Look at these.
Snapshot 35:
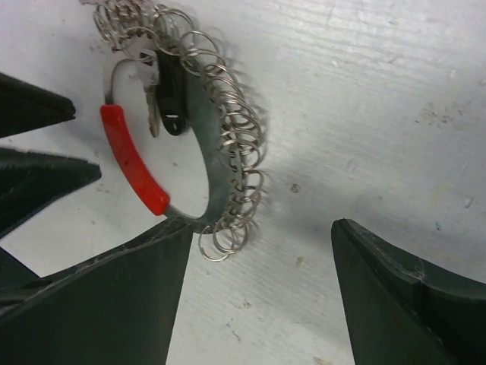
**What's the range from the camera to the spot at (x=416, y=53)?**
roughly 13.5 centimetres

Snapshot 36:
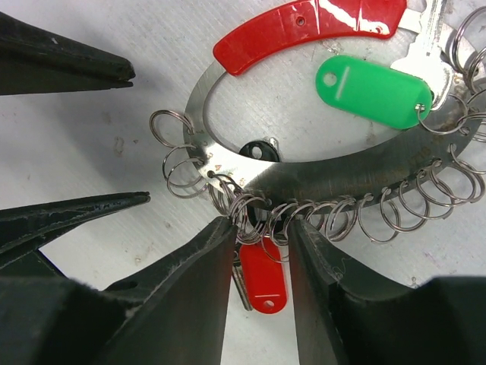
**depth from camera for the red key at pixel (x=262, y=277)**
roughly 18.2 centimetres

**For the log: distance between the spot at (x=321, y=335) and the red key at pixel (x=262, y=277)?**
roughly 11.9 centimetres

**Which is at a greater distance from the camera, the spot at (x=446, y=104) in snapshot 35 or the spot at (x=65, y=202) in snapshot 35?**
the spot at (x=65, y=202) in snapshot 35

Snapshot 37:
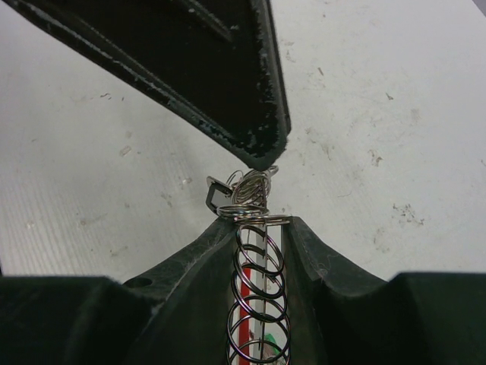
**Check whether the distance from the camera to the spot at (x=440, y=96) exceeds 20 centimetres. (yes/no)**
yes

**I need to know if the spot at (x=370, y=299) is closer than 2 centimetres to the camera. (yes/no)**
no

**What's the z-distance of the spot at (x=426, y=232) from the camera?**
roughly 33.2 centimetres

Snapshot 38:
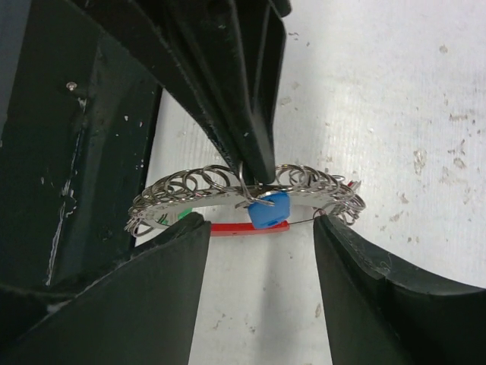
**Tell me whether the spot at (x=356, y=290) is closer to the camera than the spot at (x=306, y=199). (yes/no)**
yes

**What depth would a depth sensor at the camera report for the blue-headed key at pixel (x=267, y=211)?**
roughly 16.2 centimetres

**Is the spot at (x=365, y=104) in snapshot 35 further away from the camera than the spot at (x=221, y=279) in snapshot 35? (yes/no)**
no

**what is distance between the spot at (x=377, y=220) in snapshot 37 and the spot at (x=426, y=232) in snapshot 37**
roughly 5.8 centimetres

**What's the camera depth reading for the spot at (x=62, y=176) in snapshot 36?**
roughly 20.8 centimetres

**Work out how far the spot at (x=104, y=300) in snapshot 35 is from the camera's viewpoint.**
roughly 7.4 centimetres

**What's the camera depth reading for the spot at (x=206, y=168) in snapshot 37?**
roughly 31.2 centimetres

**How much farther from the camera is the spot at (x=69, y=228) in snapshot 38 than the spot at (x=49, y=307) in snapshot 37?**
25.6 centimetres

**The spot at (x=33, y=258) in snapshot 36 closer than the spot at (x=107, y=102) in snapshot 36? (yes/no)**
no

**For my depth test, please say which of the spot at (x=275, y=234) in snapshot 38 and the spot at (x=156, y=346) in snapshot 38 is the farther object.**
the spot at (x=275, y=234) in snapshot 38

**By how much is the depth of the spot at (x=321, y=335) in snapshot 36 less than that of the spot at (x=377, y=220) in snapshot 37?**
26.0 centimetres

